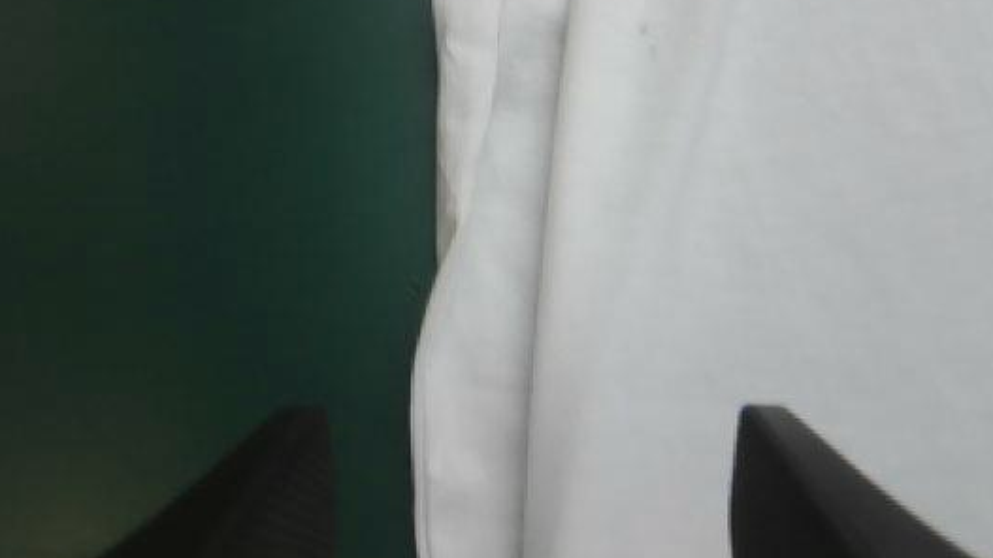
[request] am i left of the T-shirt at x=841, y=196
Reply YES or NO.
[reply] YES
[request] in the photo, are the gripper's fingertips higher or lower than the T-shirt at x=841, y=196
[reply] lower
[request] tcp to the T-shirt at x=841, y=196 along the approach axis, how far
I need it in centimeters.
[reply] 16.2 cm
